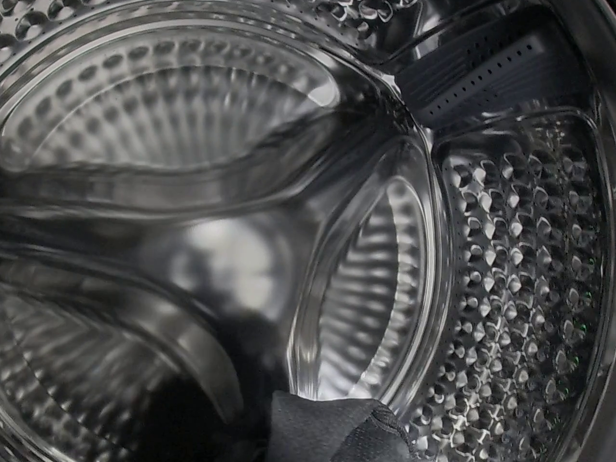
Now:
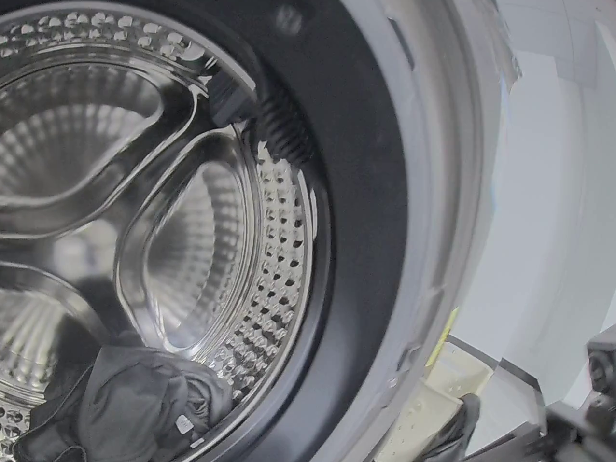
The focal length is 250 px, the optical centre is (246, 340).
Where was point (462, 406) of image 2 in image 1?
out of view
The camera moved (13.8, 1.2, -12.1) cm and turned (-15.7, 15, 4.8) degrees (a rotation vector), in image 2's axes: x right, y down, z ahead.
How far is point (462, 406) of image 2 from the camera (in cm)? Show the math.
In image 1: out of view, so can't triangulate
Depth: about 34.3 cm
